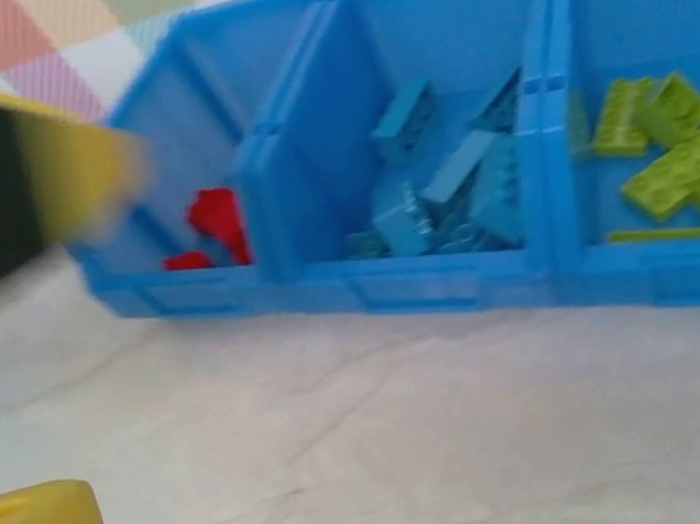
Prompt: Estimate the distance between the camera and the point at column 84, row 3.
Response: around 0.633 m

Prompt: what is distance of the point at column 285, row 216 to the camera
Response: around 0.341 m

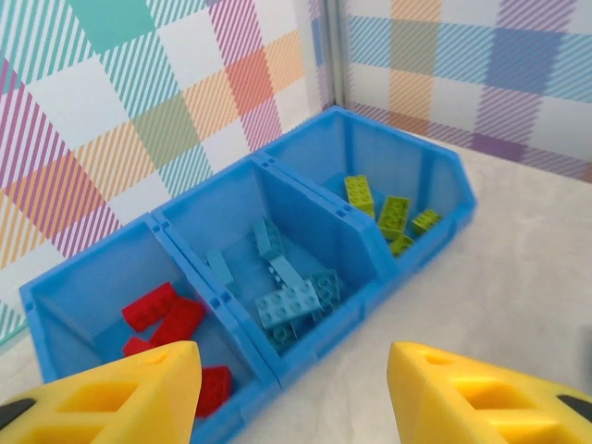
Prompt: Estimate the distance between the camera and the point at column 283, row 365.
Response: around 0.324 m

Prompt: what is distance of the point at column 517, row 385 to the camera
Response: around 0.067 m

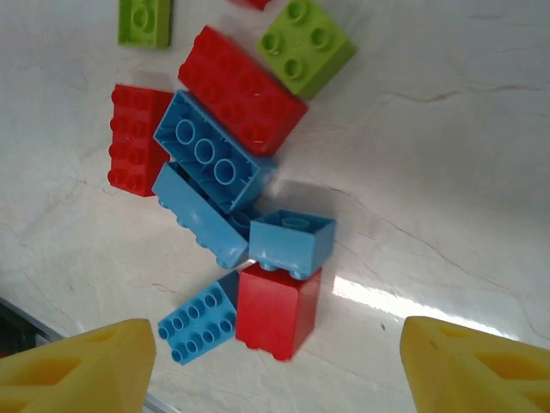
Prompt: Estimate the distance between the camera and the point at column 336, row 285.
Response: around 0.176 m

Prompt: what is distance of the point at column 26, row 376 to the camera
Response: around 0.066 m

